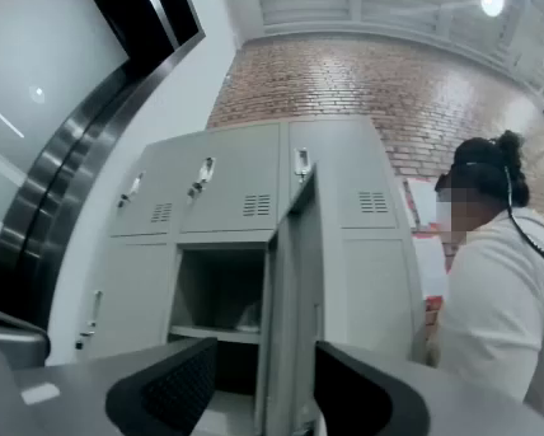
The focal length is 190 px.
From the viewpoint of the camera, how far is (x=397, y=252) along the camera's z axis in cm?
38.2

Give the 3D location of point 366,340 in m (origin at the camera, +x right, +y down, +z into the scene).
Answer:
(0.186, 0.229, 0.301)

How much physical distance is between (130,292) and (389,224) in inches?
26.82

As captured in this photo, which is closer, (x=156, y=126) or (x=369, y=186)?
(x=369, y=186)

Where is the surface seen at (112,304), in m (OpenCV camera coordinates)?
(-0.442, 0.222, 0.400)

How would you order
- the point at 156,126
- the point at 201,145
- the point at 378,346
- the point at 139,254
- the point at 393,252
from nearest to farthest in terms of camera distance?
the point at 378,346 < the point at 393,252 < the point at 139,254 < the point at 201,145 < the point at 156,126

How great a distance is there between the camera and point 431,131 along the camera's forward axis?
113.5 cm

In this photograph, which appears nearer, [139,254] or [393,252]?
[393,252]

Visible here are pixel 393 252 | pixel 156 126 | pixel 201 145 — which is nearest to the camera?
pixel 393 252

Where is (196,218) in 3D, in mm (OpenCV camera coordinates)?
(-204, -3, 500)

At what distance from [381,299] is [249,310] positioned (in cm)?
38.6

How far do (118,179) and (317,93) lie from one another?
1.52 meters

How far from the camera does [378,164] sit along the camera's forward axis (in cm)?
51.5

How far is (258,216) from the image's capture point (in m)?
0.47

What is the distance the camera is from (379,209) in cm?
44.3

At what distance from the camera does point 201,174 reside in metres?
0.58

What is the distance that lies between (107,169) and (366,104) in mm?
1656

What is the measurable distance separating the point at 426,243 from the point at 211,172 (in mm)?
952

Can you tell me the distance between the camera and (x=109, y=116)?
578mm

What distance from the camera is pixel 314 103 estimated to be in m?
1.37

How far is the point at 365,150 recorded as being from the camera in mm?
547

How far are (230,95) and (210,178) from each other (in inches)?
56.69

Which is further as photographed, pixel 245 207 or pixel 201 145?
pixel 201 145
